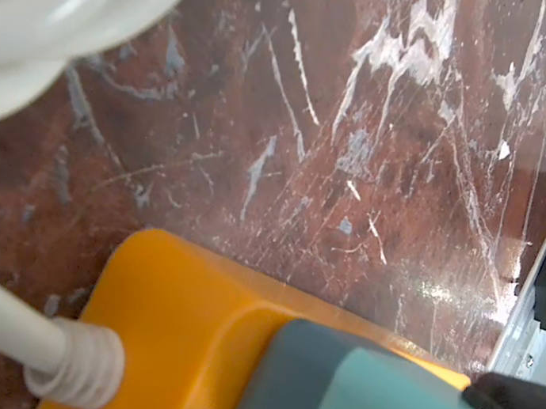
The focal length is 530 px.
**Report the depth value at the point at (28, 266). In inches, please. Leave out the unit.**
3.6

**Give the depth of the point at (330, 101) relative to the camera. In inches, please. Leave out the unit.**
6.2

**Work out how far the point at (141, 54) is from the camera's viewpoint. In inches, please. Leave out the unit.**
4.0

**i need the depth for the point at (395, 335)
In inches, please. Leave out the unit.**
9.3

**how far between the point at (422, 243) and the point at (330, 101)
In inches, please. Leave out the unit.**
4.1

